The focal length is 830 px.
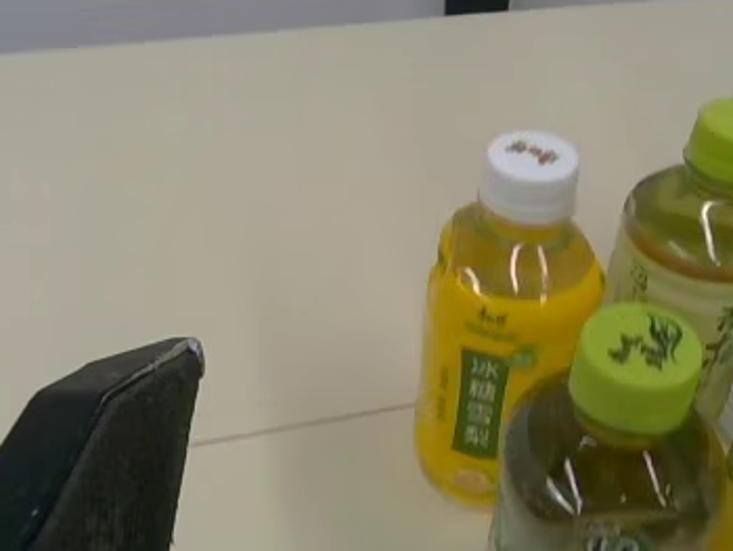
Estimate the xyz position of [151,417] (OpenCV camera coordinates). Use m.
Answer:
(-0.022, 0.015, 0.085)

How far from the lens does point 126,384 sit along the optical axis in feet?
0.266

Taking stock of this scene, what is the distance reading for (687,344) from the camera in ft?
0.629

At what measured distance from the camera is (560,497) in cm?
20.8

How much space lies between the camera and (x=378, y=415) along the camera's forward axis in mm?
372

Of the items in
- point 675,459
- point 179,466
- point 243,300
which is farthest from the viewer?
point 243,300

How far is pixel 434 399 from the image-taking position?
12.07 inches

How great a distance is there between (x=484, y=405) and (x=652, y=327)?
0.352ft

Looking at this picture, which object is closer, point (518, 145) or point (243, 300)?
point (518, 145)

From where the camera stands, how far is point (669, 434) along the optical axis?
201mm

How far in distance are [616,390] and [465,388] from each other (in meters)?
0.107

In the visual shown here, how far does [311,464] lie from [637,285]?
0.156 metres

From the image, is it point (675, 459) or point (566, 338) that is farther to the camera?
point (566, 338)

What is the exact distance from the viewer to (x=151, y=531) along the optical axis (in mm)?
84

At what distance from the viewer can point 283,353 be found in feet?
1.319

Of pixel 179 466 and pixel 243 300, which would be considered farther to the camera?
pixel 243 300

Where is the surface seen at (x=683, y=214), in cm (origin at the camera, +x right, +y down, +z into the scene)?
(11.0, -2.1, 27.9)

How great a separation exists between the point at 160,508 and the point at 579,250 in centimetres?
20.4

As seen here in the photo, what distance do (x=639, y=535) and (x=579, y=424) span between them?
0.108 feet

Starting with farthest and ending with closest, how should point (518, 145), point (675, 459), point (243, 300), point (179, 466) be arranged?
1. point (243, 300)
2. point (518, 145)
3. point (675, 459)
4. point (179, 466)

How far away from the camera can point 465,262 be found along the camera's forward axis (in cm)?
26.8

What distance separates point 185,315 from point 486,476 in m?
0.184

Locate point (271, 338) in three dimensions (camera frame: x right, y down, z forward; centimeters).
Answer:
(-4.6, 3.1, 41.0)
